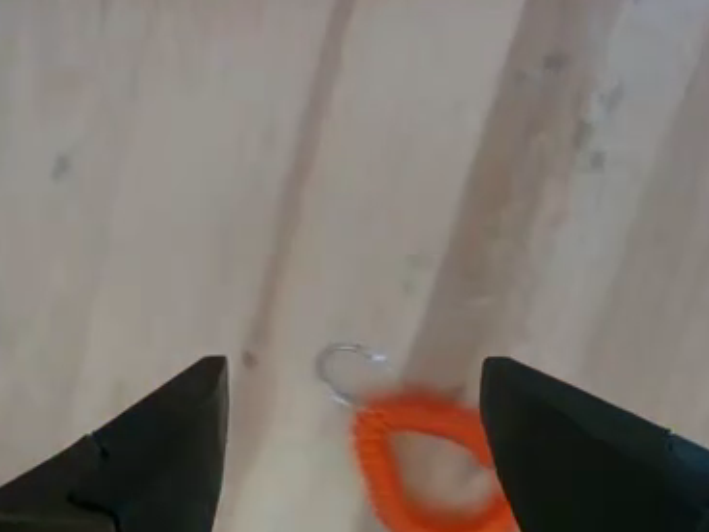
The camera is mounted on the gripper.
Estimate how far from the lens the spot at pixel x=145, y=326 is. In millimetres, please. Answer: 178 mm
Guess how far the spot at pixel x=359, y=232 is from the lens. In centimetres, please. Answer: 17.1 cm
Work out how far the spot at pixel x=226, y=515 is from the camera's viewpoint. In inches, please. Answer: 7.5 in
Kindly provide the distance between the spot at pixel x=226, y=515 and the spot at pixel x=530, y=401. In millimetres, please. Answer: 134 mm
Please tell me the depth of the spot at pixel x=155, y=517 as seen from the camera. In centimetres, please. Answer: 6.7 cm
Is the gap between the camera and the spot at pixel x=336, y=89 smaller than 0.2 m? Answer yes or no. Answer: yes
